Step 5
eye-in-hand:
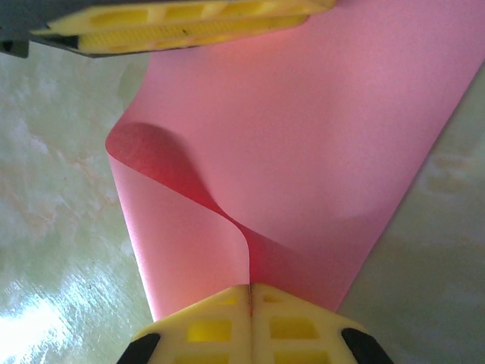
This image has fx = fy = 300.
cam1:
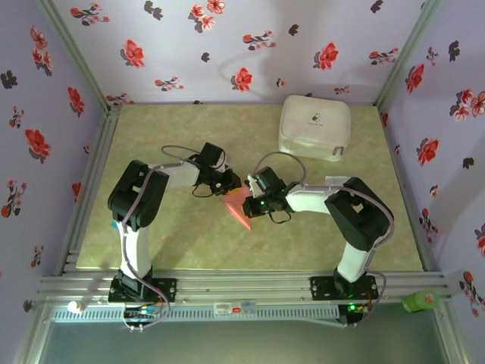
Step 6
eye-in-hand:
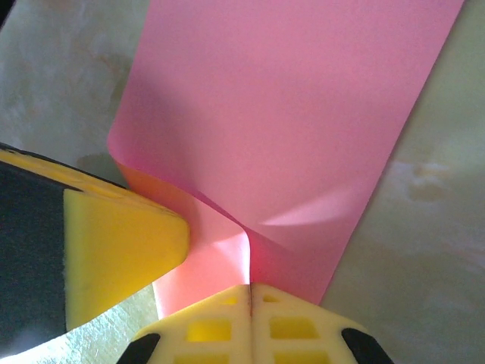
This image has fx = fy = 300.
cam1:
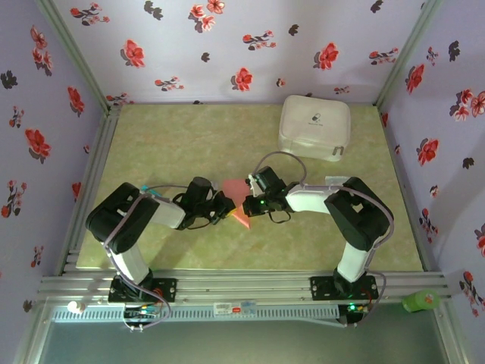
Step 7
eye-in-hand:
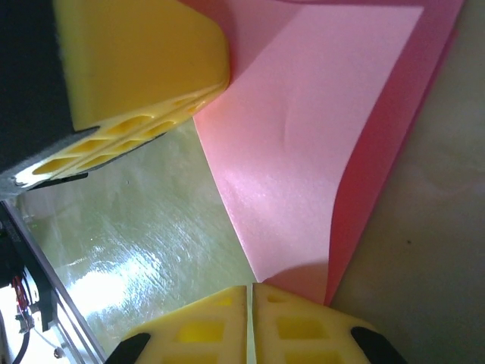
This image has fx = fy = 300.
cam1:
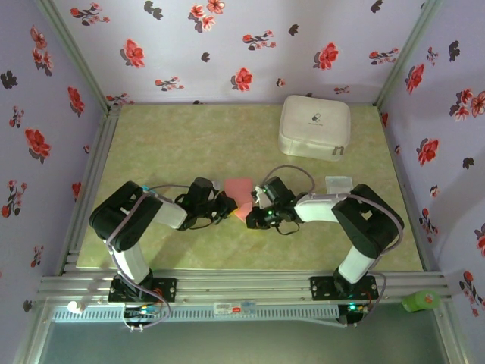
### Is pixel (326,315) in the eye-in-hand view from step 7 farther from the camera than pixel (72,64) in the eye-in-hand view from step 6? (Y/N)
N.

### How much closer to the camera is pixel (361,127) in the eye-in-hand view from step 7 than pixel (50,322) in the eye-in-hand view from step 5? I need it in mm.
98

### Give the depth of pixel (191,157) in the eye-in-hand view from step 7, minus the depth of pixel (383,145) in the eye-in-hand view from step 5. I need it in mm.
28

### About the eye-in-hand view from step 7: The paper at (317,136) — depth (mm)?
70

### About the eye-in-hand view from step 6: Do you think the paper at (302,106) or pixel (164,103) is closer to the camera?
paper at (302,106)

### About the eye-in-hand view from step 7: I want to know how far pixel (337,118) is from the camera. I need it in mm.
66

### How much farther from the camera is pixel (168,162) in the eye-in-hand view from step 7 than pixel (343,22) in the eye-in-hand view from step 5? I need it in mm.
35

